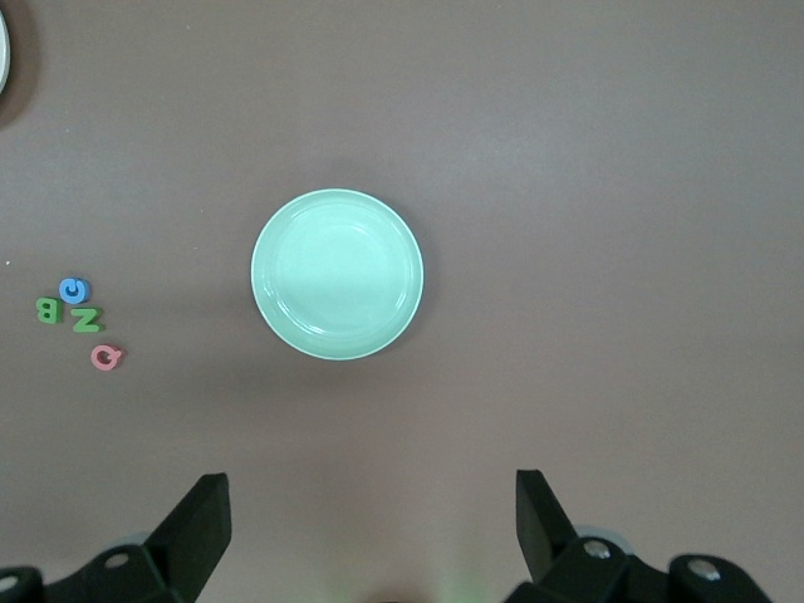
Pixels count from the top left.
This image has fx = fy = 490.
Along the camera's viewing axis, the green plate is 57.9 cm out.
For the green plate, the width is 19.9 cm.
